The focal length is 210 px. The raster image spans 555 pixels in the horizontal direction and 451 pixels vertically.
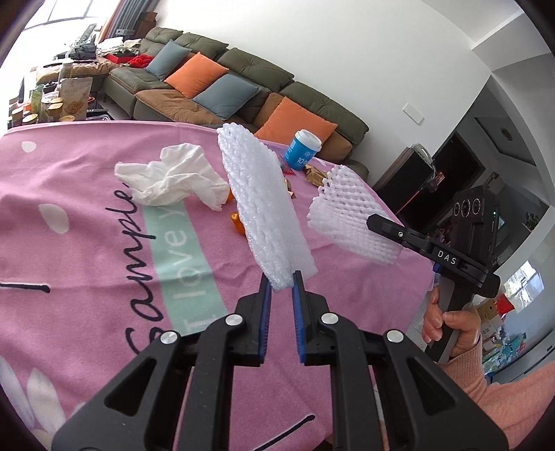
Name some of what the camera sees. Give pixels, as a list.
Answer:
- crumpled white tissue [173, 177]
- white foam fruit net [260, 205]
- pink tablecloth [86, 243]

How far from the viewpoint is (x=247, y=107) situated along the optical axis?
1.310 metres

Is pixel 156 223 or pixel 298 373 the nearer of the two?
pixel 298 373

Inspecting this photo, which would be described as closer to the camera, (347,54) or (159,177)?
(159,177)

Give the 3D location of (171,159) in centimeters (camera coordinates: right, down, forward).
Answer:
(-11.2, -6.5, 19.1)

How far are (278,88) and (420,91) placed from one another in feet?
3.599

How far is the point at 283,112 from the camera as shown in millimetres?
1223

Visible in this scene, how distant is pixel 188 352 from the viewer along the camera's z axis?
63 millimetres

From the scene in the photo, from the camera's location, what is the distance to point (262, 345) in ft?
0.223

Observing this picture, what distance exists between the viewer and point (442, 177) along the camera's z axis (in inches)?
56.51

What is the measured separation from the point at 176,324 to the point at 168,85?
1818 mm

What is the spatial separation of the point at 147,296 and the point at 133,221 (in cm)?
6.7

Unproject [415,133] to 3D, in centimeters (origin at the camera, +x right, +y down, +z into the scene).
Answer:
(102.8, -68.5, 130.0)

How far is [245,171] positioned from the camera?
125 mm

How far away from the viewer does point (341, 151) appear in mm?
1277

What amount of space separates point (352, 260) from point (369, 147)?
4.773 ft

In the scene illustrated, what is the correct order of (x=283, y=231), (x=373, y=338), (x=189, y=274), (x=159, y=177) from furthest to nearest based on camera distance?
(x=159, y=177) → (x=189, y=274) → (x=283, y=231) → (x=373, y=338)

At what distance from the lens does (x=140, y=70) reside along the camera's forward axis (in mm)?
1212
